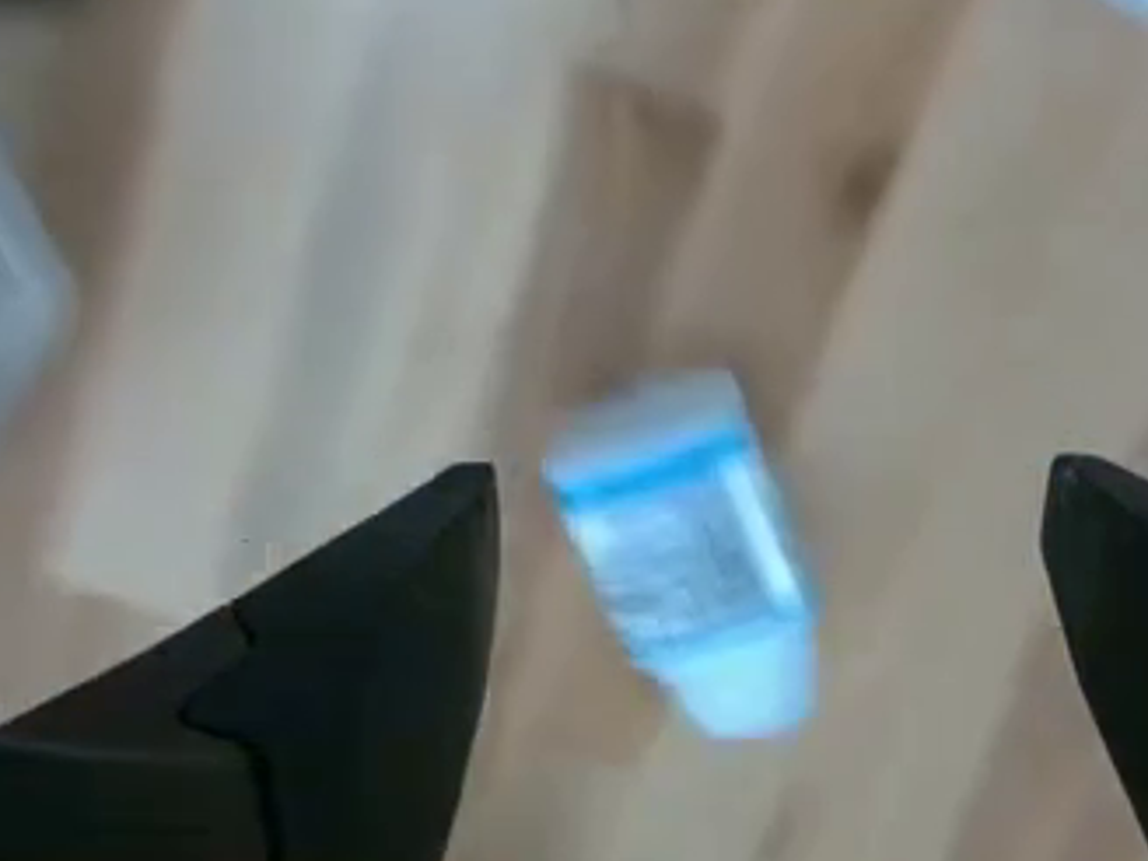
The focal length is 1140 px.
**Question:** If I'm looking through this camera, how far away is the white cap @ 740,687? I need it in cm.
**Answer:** Looks like 28.0 cm.

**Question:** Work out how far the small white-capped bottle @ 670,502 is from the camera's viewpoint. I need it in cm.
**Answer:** 26.4 cm, roughly.

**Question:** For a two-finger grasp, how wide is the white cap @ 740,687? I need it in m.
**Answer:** My estimate is 0.033 m.

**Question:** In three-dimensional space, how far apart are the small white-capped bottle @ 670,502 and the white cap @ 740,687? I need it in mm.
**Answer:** The distance is about 54 mm.

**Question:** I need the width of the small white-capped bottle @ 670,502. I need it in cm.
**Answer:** roughly 4.8 cm

